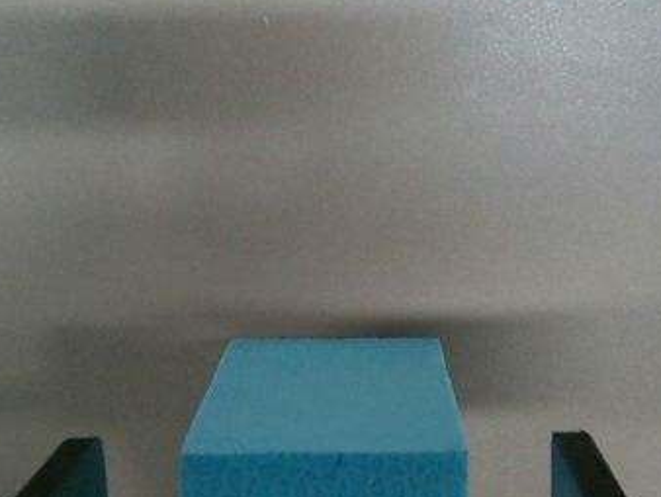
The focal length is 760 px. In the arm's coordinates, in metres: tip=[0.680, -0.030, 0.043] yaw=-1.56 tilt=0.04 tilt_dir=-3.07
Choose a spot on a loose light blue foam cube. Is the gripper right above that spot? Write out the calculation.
Loose light blue foam cube: at (319, 488)
Where the gripper would land: (330, 443)
Gap right in the image ~ -0.002 m
Gap up in the image ~ -0.004 m
Image right, in the arm's axes = (cos(yaw), sin(yaw)) = (cos(-1.56), sin(-1.56)) = (0.011, -1.000)
Image up, in the arm's axes = (-sin(yaw), cos(yaw)) = (1.000, 0.011)
Move = gap right * image right + gap up * image up = -0.002 * (0.011, -1.000) + (-0.004) * (1.000, 0.011) = (-0.004, 0.002) m
Goal = tip + move = (0.680, -0.030) + (-0.004, 0.002) = (0.676, -0.028) m
Distance to move = sqrt((-0.004)**2 + 0.002**2) = 0.004 m
Lined up (within 0.02 m)? 0.004 < 0.02, so yes
